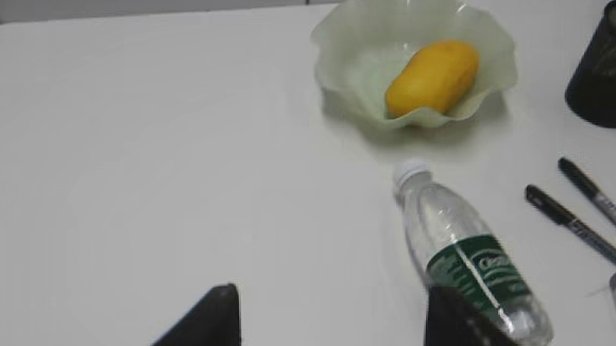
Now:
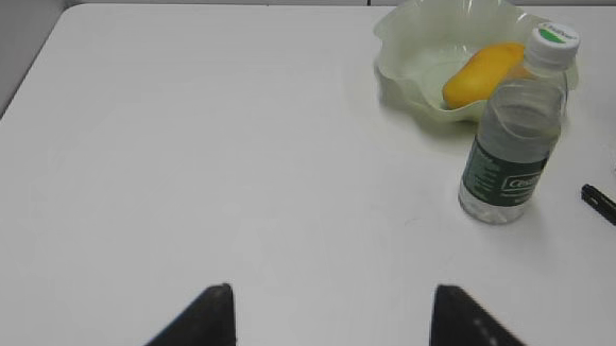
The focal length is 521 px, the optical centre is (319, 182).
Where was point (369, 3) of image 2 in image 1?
[307, 2]
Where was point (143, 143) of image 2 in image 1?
[78, 178]
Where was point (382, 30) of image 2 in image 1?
[320, 37]
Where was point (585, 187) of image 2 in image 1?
[529, 187]
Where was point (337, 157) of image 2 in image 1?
[282, 176]
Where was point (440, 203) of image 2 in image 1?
[388, 216]
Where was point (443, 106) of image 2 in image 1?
[385, 115]
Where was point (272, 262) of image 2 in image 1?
hidden
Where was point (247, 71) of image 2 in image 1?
[185, 88]
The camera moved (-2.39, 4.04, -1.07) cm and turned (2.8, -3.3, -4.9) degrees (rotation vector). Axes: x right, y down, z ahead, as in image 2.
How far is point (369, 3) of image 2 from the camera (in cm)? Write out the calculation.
Same point in image 1: (307, 2)
Lens distortion: small
Corrected for the turn = (307, 2) rotated by (-2.8, 3.3, 4.9) degrees = (351, 31)
Parallax in y = 31 - 3 = 28 px
Pixels from centre = 31 - 182 = -151 px
Depth = (focal length * move down - pixels from centre * move ahead) / parallax = (521 * 4.04 - (-151) * (-1.07)) / 28 = (2104.84 - 161.57) / 28 = 1943.27 / 28 = 69.4 cm
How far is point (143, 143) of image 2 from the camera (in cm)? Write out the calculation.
Same point in image 1: (78, 178)
Lens distortion: small
Corrected for the turn = (78, 178) rotated by (-2.8, 3.3, 4.9) degrees = (114, 184)
Parallax in y = 184 - 143 = 41 px
Pixels from centre = 184 - 182 = 2 px
Depth = (focal length * move down - pixels from centre * move ahead) / parallax = (521 * 4.04 - 2 * (-1.07)) / 41 = (2104.84 - (-2.14)) / 41 = 2106.98 / 41 = 51.4 cm
